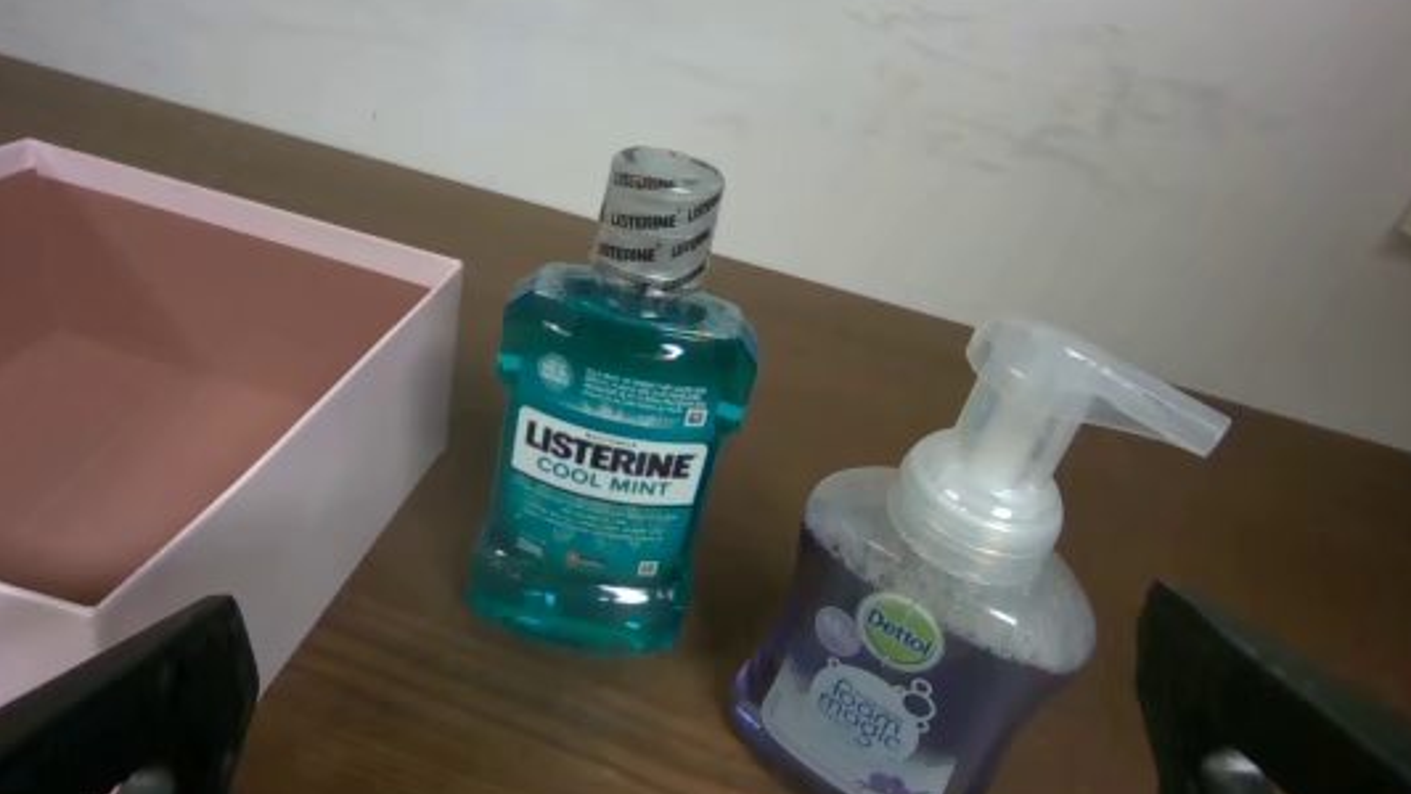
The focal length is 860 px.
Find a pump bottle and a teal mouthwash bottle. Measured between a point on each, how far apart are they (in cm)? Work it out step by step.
Pump bottle: pixel (933, 633), depth ≈ 22.0 cm
Teal mouthwash bottle: pixel (628, 348), depth ≈ 23.8 cm
Difference across the image ≈ 10.7 cm
Depth difference = 23.8 − 22.0 = 1.8 cm
Straight-line distance = √(difference across the image² + depth difference²) = √(10.7² + 1.8²) = 10.9 cm
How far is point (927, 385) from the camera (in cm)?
52.7
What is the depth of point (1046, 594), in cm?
22.2
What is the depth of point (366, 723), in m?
0.263
